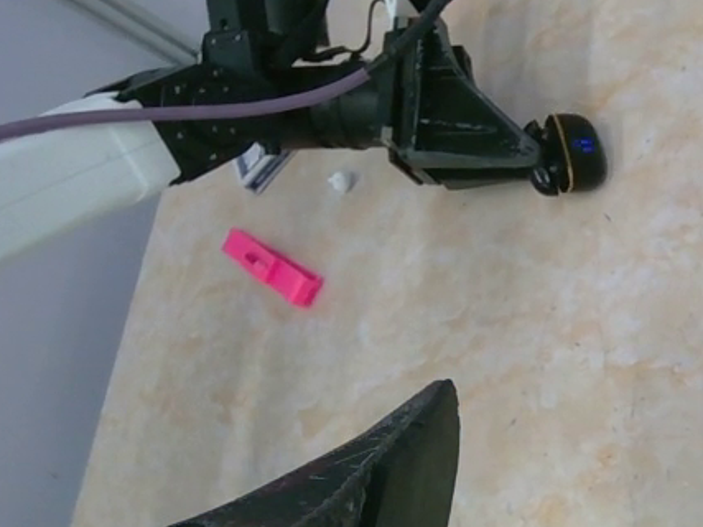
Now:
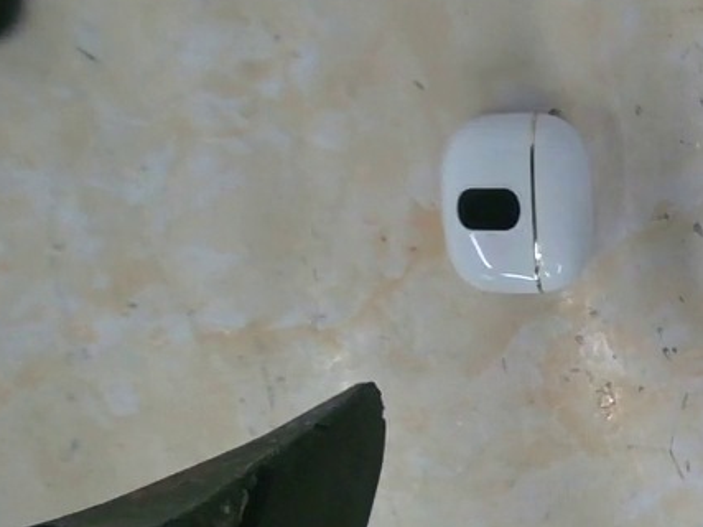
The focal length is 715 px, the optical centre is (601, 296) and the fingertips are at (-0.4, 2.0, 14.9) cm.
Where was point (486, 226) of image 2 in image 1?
out of view
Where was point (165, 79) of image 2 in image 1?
[640, 230]
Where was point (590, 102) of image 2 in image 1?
out of view
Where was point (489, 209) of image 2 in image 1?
out of view
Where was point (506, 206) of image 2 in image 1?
out of view
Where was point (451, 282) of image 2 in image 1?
out of view
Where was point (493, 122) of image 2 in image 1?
out of view
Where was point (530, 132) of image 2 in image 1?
out of view
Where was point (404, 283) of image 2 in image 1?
out of view
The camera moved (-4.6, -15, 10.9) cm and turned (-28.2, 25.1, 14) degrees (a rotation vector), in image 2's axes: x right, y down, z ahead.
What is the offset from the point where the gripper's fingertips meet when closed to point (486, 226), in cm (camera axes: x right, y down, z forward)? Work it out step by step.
In image 1: out of view, so can't triangulate
Estimated depth ≈ 20.7 cm
Right of the camera = (x − centre x) × depth ÷ focal length = (486 − 601) × 20.7 ÷ 715 = -3.3 cm
Down from the camera = (y − centre y) × depth ÷ focal length = (226 − 296) × 20.7 ÷ 715 = -2.0 cm
From the fingertips = (right, down, depth) − fingertips = (-3.3, -2.0, 20.7) − (-0.4, 2.0, 14.9) = (-2.9, -4.0, 5.8) cm
Is that point where the fingertips would close? no
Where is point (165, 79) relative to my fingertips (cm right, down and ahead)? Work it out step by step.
In image 1: (640, 230)
Lens distortion: small
Corrected for the turn = (640, 230) rotated by (28.2, -25.1, -14) degrees = (204, -170)
Shift in y = -170 − 79 = -249 px
Pixels from centre = -170 − 296 = -466 px
Depth = (focal length × move down − pixels from centre × move ahead) ÷ shift = (715 × (-15) − (-466) × 10.9) ÷ (-249) = (-10725 − (-5079.4)) ÷ (-249) = -5645.6 ÷ (-249) = 22.7 cm
Right of the camera ≈ -14.1 cm
Down from the camera ≈ -6.9 cm
From the fingertips = (right, down, depth) − fingertips = (-14.1, -6.9, 22.7) − (-0.4, 2.0, 14.9) = (-13.7, -8.9, 7.8) cm
Is that point where the fingertips would close? no
